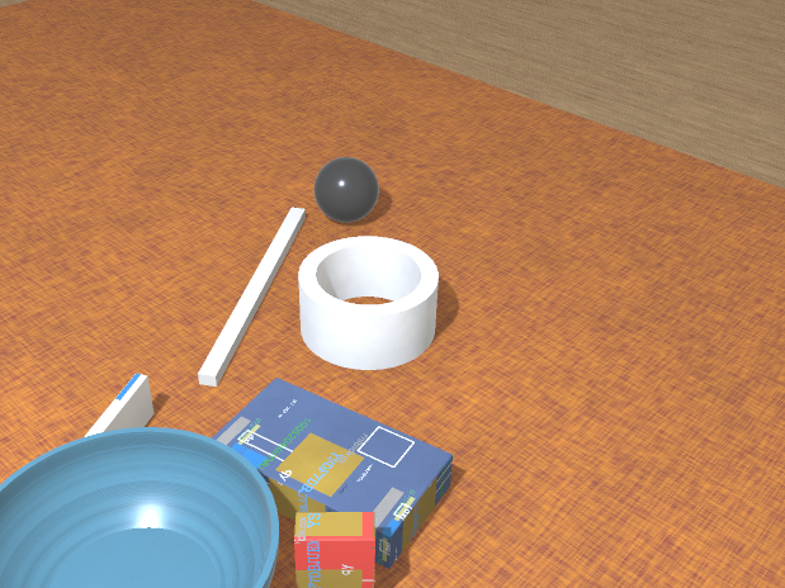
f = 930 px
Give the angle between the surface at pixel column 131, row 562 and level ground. 0 degrees
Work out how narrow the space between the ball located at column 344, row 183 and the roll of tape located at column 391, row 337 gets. 7.9 centimetres
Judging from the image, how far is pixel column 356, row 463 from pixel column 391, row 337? 12.2 centimetres
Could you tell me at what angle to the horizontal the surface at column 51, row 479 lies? 72 degrees
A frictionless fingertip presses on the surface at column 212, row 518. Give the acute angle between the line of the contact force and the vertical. 40 degrees
